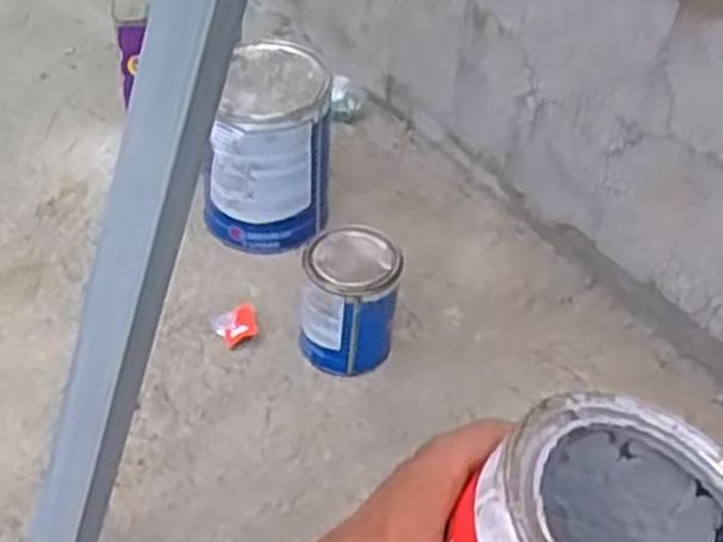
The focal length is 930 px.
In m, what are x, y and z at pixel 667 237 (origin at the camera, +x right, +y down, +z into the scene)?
(0.324, -0.036, 1.019)

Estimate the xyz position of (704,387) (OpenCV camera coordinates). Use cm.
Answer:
(37.0, 12.6, 104.3)

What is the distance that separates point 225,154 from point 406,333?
0.290 meters

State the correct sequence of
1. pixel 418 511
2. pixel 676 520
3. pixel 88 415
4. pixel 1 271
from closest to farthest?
1. pixel 418 511
2. pixel 676 520
3. pixel 88 415
4. pixel 1 271

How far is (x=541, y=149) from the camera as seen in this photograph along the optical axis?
44.19 inches

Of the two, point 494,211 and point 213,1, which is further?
point 494,211

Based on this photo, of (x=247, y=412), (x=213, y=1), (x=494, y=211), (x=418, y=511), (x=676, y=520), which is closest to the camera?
(x=418, y=511)

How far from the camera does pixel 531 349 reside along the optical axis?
107.6 centimetres

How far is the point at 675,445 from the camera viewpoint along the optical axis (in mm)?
341

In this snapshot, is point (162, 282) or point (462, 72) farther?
point (462, 72)

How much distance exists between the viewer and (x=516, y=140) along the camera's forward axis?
115.0 cm

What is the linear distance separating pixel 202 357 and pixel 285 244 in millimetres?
194

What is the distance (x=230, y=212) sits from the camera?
110.3 cm

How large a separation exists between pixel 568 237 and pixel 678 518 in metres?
0.832

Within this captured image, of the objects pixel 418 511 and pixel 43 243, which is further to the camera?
pixel 43 243

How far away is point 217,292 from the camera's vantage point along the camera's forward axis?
109.2 centimetres

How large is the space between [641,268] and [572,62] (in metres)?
0.241

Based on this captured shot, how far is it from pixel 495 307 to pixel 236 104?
0.383 m

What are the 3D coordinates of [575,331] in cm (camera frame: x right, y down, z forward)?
(24.5, 7.0, 109.4)

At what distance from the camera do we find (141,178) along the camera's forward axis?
0.542 m

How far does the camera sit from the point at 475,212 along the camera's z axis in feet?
4.014

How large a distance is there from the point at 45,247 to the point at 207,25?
2.309 ft

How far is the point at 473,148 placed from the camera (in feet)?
4.039
